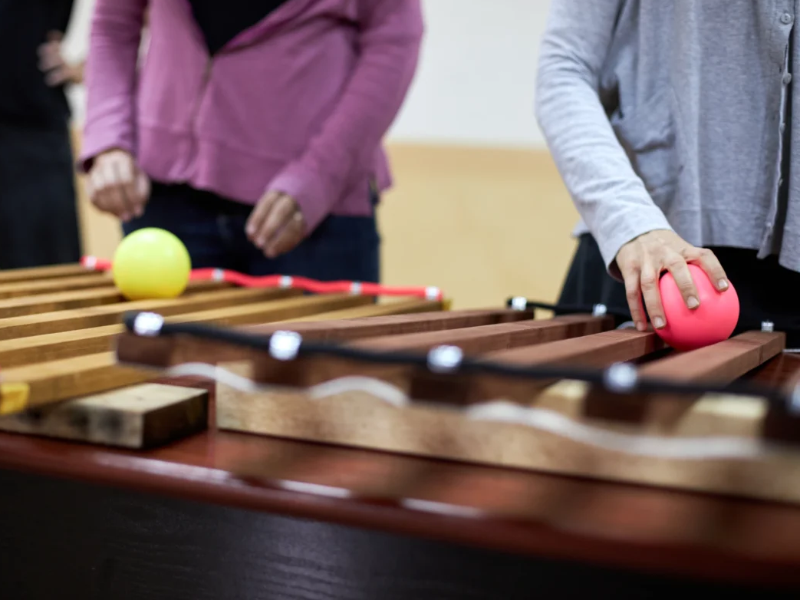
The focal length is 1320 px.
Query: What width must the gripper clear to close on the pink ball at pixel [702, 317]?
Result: 7.1 centimeters
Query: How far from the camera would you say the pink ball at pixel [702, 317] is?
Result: 113.8 centimeters
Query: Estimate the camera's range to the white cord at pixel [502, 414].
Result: 89.7 centimeters
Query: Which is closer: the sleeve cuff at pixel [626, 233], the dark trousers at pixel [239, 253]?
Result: The sleeve cuff
